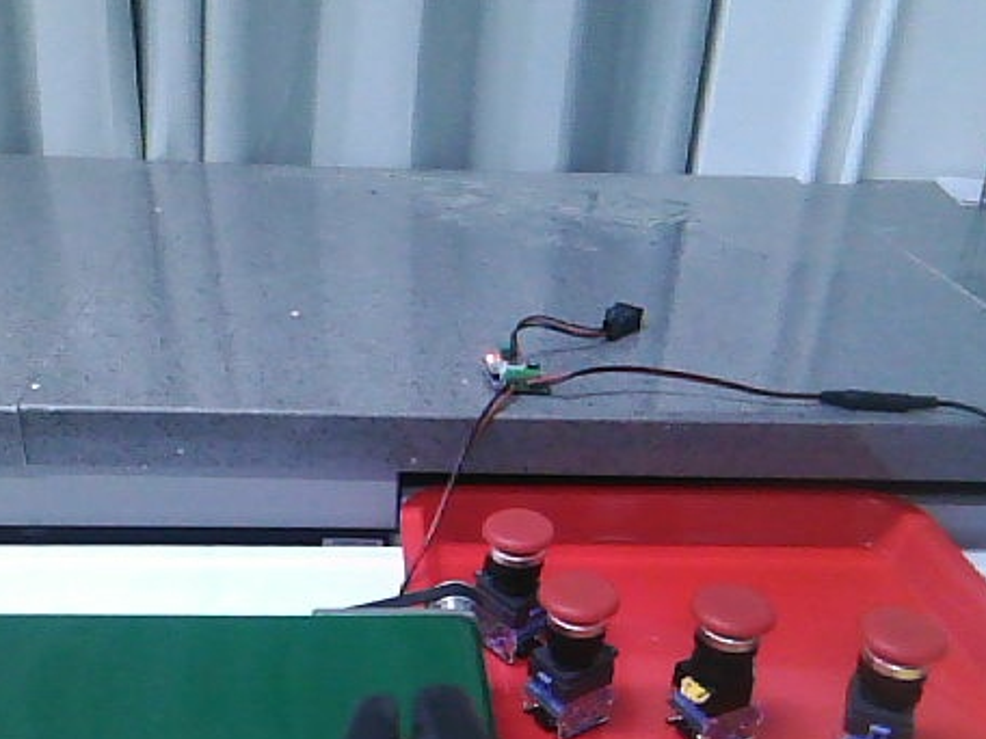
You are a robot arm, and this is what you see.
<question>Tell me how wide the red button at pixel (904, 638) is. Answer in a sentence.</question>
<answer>The red button at pixel (904, 638) is roughly 0.034 m across.</answer>
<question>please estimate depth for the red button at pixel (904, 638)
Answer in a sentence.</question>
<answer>From the look of it, the red button at pixel (904, 638) is 0.472 m from the camera.</answer>
